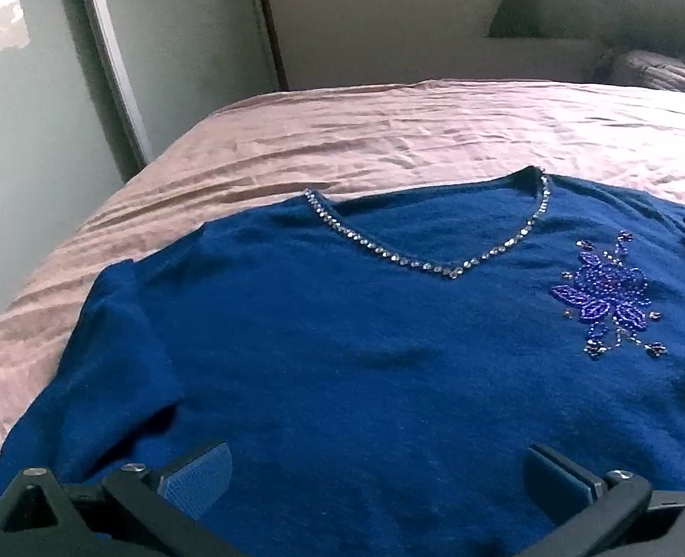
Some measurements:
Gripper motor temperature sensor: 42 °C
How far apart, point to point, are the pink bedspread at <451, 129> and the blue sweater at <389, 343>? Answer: approx 39.3cm
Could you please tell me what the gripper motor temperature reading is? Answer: The gripper motor temperature reading is 42 °C.
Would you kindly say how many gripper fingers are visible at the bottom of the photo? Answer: There are two gripper fingers visible.
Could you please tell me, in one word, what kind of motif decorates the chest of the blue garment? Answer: Flower
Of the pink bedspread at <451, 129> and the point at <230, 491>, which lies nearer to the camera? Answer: The point at <230, 491>, it seems.
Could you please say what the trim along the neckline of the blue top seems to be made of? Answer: Shiny rhinestones or beads
